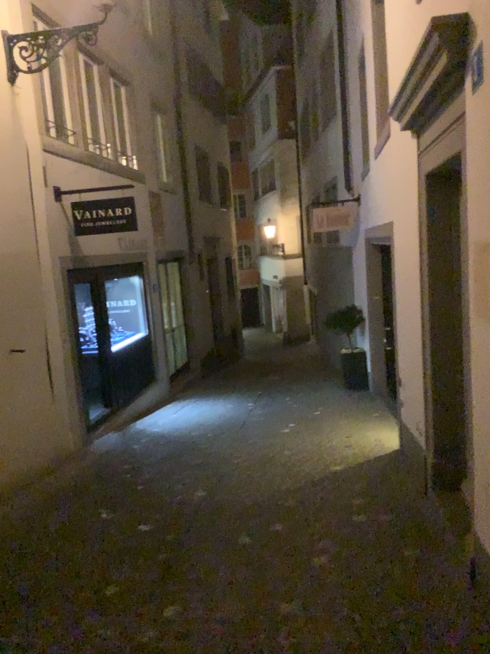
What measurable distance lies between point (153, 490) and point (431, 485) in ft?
7.42

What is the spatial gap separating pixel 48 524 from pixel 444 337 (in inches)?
124

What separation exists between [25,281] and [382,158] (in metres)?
3.28

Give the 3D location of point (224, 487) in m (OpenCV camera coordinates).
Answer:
(-0.17, 1.45, 4.63)

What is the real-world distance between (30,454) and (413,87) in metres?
4.14

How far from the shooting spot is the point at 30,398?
4.80 m

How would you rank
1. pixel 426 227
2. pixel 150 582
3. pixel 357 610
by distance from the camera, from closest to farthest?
1. pixel 357 610
2. pixel 150 582
3. pixel 426 227

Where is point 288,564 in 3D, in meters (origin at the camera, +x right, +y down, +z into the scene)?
(0.26, 1.45, 3.19)

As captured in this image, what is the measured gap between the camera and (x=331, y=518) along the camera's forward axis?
3.83 m

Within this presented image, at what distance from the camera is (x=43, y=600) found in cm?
292

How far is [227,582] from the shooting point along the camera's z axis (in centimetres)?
304

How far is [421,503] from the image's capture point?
3.93 m

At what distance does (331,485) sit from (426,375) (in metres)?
1.25

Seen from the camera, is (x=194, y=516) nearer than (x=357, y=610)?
No

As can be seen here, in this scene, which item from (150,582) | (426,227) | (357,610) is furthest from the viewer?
(426,227)

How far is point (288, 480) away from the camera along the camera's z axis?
473 cm

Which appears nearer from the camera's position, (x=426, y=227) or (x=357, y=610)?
(x=357, y=610)

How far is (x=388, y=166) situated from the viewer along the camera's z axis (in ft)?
14.4

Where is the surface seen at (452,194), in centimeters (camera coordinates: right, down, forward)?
(140, -85, 362)

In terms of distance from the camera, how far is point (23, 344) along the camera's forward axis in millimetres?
4738

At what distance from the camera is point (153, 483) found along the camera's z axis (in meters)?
4.75

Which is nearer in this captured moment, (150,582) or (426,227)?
(150,582)

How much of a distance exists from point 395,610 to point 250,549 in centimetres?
106
